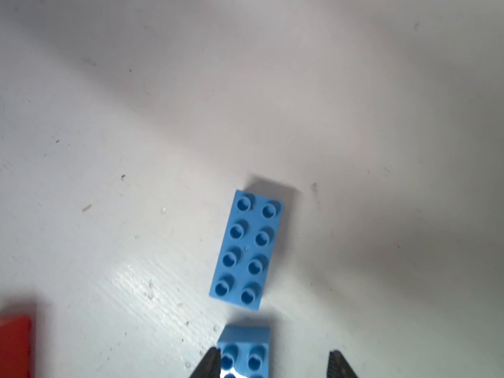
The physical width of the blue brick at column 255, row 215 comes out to 3.0 centimetres.
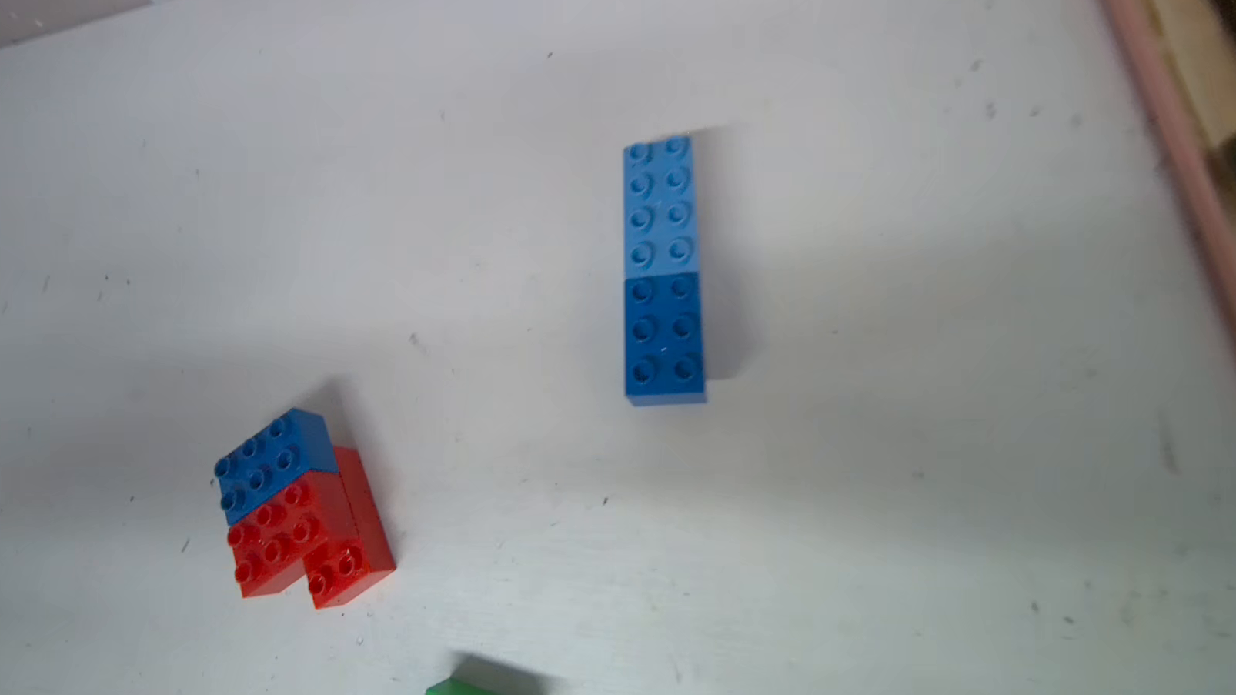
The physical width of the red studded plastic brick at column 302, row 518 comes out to 2.8 centimetres.
